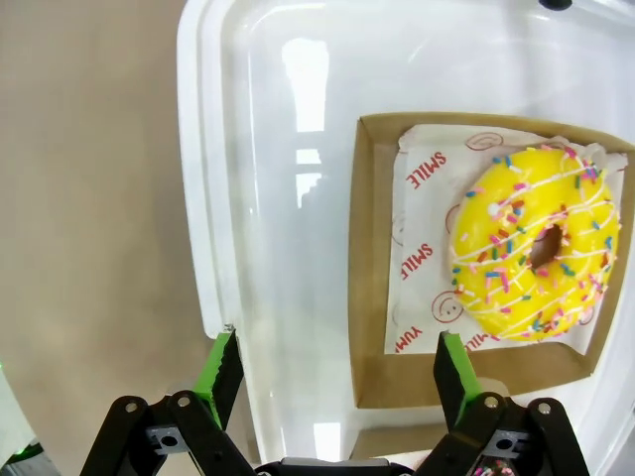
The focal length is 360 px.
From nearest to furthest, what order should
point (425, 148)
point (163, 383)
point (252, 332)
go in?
point (425, 148), point (252, 332), point (163, 383)

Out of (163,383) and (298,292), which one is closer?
(298,292)

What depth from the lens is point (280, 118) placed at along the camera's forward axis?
15.2cm

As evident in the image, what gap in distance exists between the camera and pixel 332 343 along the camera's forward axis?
0.604 ft

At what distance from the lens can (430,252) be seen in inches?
6.63

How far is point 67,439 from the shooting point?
0.779 feet

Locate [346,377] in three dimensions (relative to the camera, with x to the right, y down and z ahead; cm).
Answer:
(1.6, 7.3, 19.0)

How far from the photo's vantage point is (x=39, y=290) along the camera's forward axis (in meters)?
0.194

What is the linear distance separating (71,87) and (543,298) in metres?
0.266

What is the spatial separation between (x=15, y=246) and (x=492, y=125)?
291 mm

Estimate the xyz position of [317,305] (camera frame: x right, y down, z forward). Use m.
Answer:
(-0.001, 0.030, 0.178)

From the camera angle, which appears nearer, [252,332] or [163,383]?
[252,332]

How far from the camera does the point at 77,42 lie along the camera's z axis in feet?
0.489

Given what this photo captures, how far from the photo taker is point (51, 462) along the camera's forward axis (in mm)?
254

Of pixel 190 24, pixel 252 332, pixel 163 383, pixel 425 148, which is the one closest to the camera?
pixel 190 24

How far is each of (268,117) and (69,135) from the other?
120mm

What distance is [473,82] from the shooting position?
14.3cm

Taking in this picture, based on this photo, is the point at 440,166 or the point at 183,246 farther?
the point at 183,246

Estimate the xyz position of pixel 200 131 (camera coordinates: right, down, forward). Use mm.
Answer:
(-48, -47, 137)

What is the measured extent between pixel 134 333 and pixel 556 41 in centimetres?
28.9

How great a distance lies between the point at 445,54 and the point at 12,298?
0.319 m

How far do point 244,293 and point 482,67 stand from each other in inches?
6.10

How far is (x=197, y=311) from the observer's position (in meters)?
0.190
